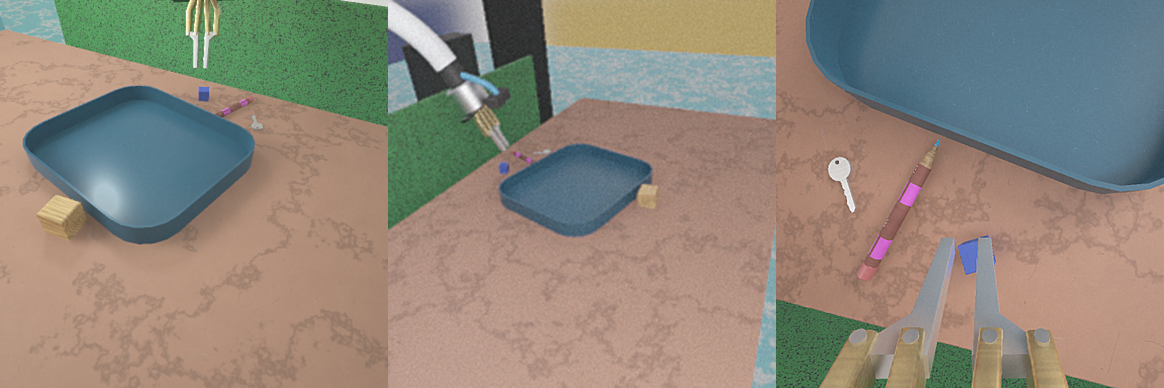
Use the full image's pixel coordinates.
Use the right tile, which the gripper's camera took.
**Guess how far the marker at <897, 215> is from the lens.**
0.196 metres

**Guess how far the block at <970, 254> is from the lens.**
0.173 metres

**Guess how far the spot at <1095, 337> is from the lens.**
0.174 metres

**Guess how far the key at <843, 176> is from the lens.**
0.216 metres

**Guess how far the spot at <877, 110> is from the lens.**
0.217 metres

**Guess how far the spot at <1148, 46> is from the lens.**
0.175 metres

